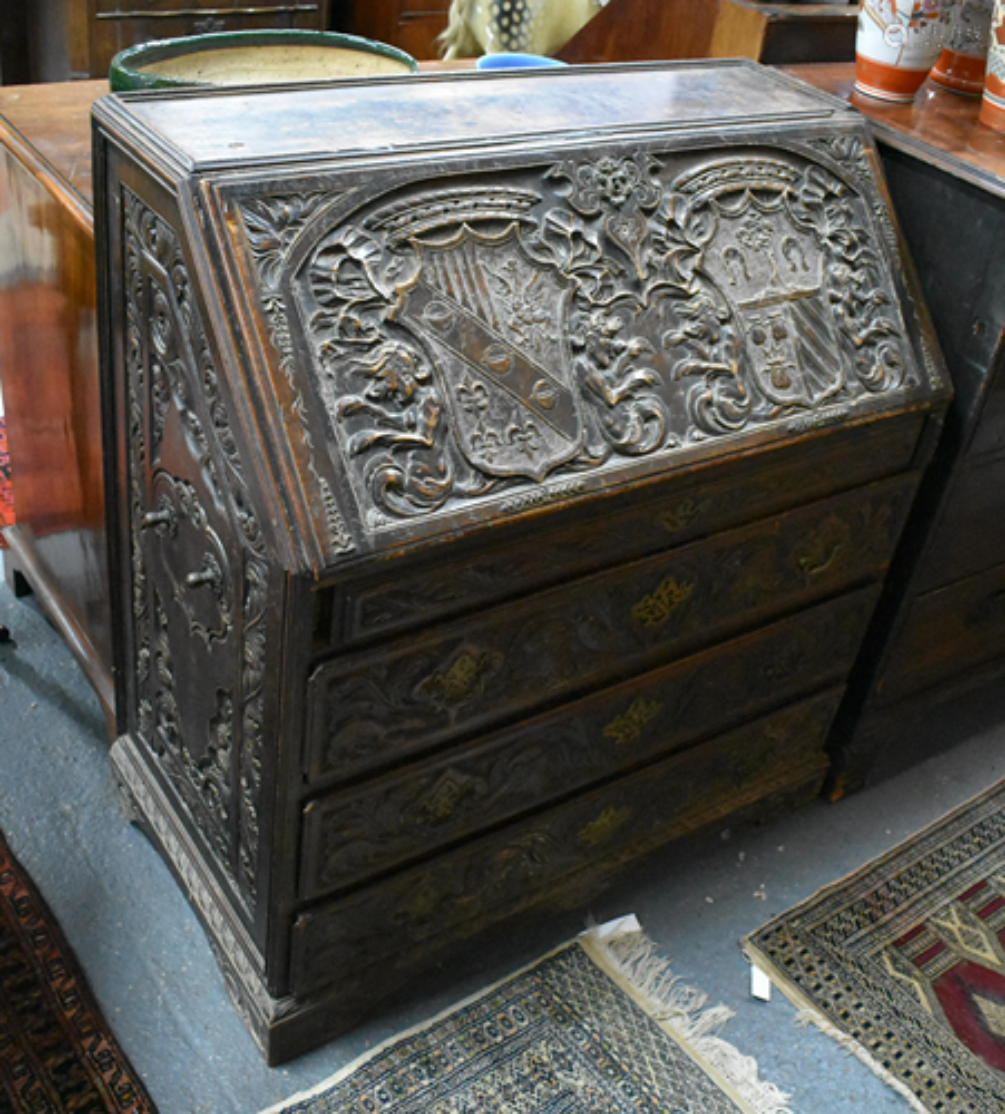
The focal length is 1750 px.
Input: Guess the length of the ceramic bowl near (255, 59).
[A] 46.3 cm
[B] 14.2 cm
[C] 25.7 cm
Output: [A] 46.3 cm
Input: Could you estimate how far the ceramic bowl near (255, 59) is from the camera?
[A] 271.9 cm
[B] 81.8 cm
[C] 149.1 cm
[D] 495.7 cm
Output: [A] 271.9 cm
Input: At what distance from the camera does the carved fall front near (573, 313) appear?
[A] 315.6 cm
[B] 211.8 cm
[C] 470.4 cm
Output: [B] 211.8 cm
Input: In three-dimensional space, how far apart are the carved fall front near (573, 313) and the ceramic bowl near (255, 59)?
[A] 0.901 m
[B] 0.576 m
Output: [A] 0.901 m
